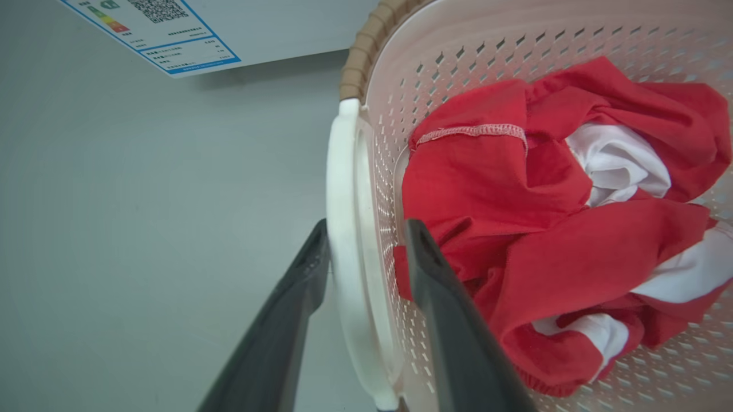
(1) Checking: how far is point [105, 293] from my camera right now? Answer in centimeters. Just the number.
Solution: 27.0
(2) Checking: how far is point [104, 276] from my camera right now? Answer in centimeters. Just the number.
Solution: 27.3
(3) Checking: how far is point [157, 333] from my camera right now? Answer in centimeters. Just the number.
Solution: 25.9
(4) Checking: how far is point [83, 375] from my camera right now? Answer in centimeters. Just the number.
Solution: 26.1
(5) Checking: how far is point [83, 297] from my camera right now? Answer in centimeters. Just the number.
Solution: 27.1
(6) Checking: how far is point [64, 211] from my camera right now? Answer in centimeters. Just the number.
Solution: 28.4
